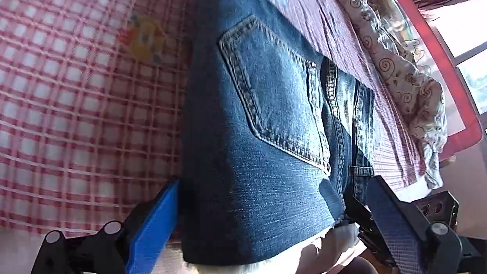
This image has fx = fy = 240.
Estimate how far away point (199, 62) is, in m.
0.134
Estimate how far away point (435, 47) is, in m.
1.216
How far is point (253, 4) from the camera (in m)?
0.191
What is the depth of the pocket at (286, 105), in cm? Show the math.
Physical size ≈ 12.1 cm
Edge pixels: (252, 16), (309, 163)
Apparent size = sqrt((309 - 252)^2 + (163 - 16)^2) = 158 px
Distance from the camera = focal length * physical size / apparent size = 240 * 12.1 / 158 = 18.4 cm
